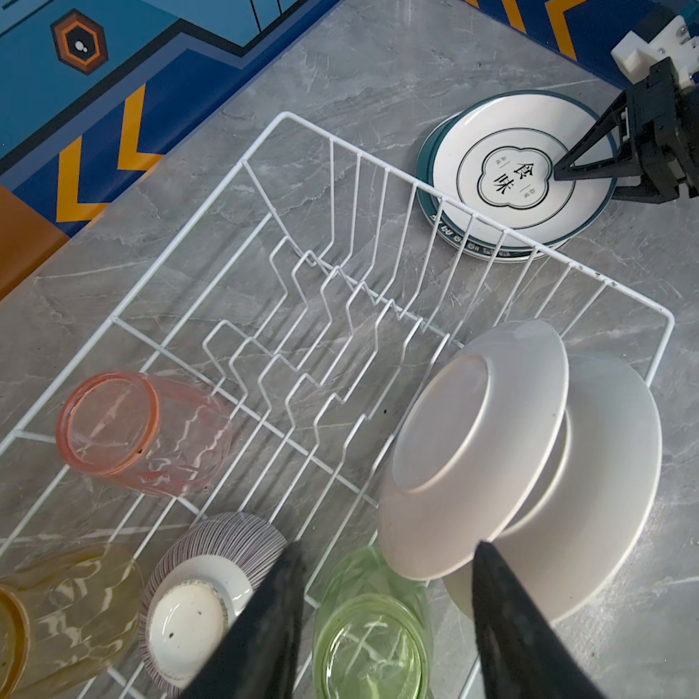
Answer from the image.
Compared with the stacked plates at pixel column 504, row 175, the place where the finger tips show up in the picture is lower.
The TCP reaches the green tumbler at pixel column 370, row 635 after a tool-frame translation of 0.009m left, 0.138m down and 0.061m forward.
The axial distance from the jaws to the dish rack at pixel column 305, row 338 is 0.283m.
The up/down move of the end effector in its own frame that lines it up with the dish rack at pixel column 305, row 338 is 0.080m down.
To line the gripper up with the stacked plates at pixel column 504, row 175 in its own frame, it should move 0.128m right and 0.050m up.
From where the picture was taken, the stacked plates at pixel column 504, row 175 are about 0.415m away.
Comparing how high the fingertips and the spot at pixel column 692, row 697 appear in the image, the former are higher.
